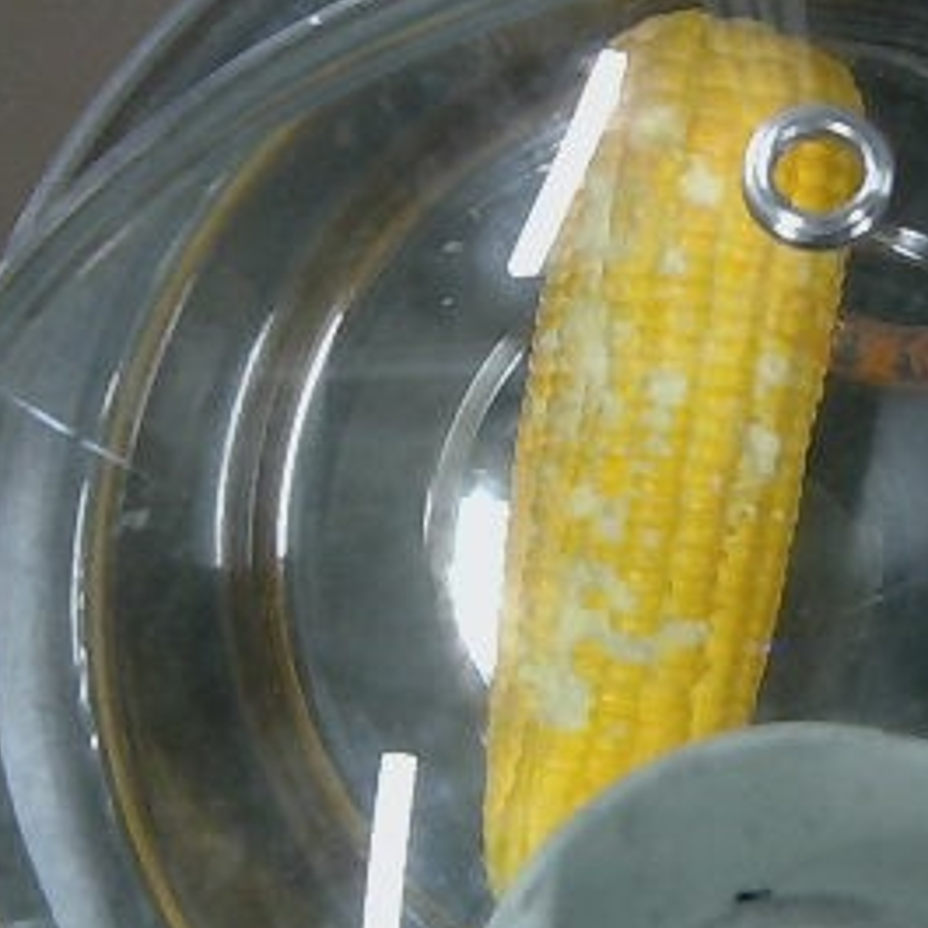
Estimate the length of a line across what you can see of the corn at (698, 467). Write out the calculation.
Actual size ≈ 4.5 cm
Opposite edges: (521, 432), (799, 487)
Apparent size = √((799 - 521)² + (487 - 432)²) = 283 px
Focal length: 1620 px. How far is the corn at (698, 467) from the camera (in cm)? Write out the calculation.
Depth = focal length · actual size / apparent size = 1620 · 4.5 / 283 = 25.8 cm
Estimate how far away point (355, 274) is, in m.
0.246
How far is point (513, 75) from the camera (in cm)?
23.4
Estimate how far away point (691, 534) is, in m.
0.253
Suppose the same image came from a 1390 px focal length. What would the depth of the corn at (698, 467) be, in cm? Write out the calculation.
Depth = focal length · actual size / apparent size = 1390 · 4.5 / 283 = 22.1 cm
